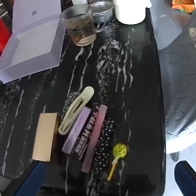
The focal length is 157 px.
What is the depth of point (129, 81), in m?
0.369
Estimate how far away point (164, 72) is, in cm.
56.8
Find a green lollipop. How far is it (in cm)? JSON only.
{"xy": [119, 154], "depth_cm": 27.4}
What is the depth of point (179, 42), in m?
0.506
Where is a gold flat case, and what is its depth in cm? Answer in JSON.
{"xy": [45, 136], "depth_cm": 29.5}
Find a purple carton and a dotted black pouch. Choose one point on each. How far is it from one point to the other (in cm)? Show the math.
Purple carton: pixel (76, 134), depth ~ 27.8 cm
Dotted black pouch: pixel (104, 145), depth ~ 29.1 cm
Offset in the image plane ~ 5.5 cm
Depth offset = 29.1 - 27.8 = 1.3 cm
Distance = sqrt(offset in the image plane**2 + depth offset**2) = sqrt(5.5**2 + 1.3**2) = 5.7 cm
